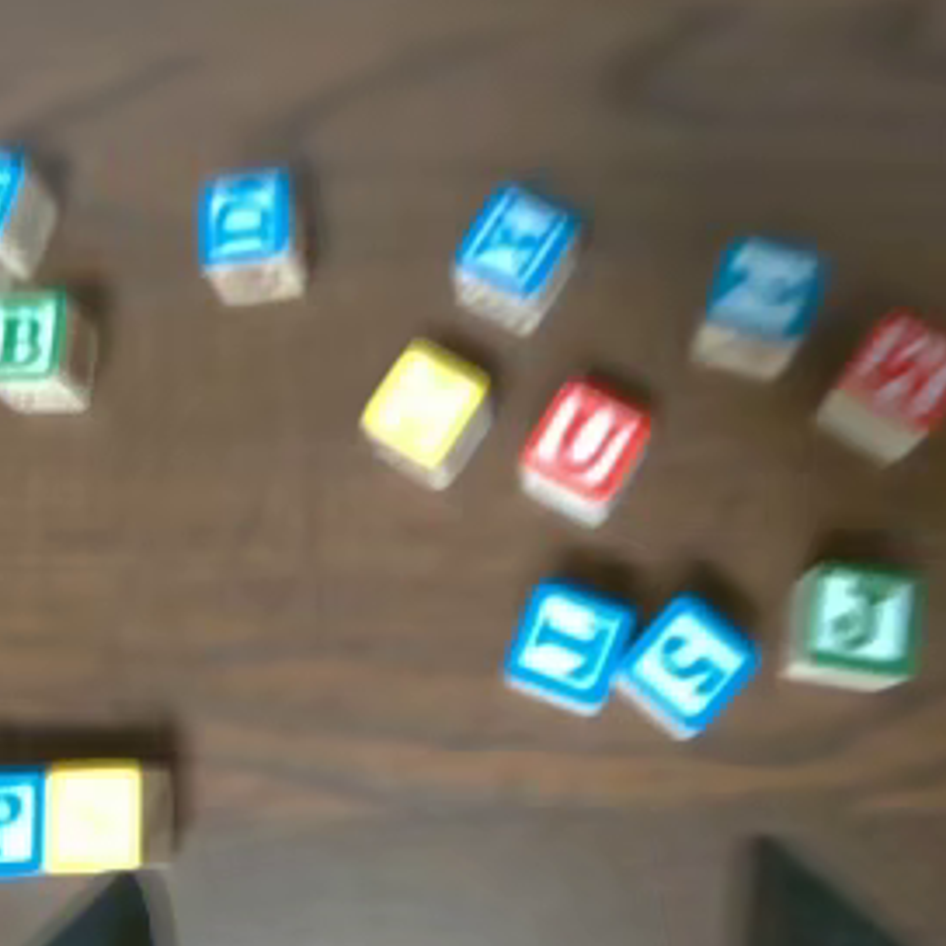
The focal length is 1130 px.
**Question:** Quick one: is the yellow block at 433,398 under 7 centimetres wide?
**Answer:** yes

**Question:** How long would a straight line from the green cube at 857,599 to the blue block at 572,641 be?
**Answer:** 8.3 centimetres

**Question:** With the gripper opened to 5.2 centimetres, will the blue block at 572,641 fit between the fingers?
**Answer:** yes

